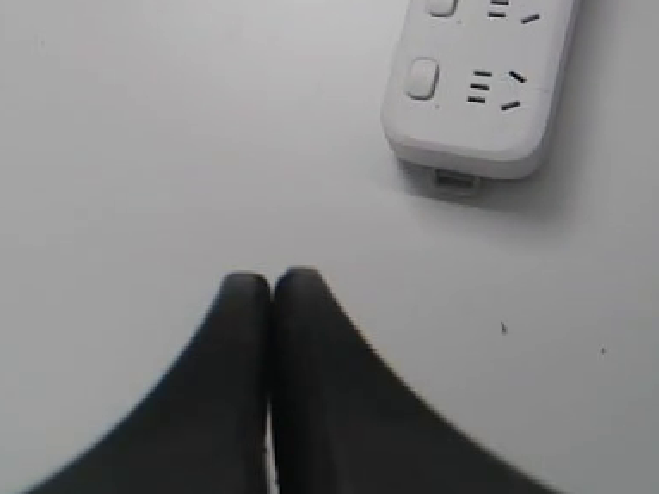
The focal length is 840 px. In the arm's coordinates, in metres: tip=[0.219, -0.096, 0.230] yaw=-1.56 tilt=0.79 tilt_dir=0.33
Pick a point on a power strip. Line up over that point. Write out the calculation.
Power strip: pixel (479, 62)
Where the gripper would land: (456, 445)
Error right in the image: about 0.026 m
Error up in the image: about 0.157 m
Image right, in the arm's axes = (cos(yaw), sin(yaw)) = (cos(-1.56), sin(-1.56)) = (0.011, -1.000)
Image up, in the arm's axes = (-sin(yaw), cos(yaw)) = (1.000, 0.011)
Move = error right * image right + error up * image up = 0.026 * (0.011, -1.000) + 0.157 * (1.000, 0.011) = (0.157, -0.024) m
New position = tip + move = (0.219, -0.096) + (0.157, -0.024) = (0.376, -0.120) m
Distance to move = sqrt(0.157^2 + (-0.024)^2) = 0.159 m
Lined up already (within 0.02 m)? 0.159 >= 0.02, so no
